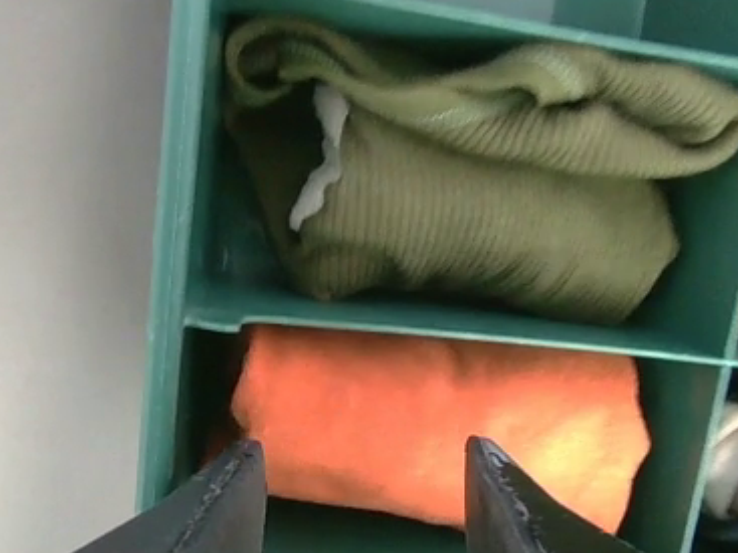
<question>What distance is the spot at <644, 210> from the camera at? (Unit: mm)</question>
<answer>Around 174 millimetres.</answer>
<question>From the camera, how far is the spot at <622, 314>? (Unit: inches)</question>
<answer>Around 7.1 inches.</answer>
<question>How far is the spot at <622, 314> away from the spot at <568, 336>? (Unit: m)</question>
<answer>Around 0.026 metres.</answer>
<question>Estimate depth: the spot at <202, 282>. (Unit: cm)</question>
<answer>Around 15.2 centimetres.</answer>
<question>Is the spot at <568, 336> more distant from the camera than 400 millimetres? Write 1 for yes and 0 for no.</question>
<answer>0</answer>
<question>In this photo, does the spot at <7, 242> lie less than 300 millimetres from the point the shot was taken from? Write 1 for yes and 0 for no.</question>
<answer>1</answer>
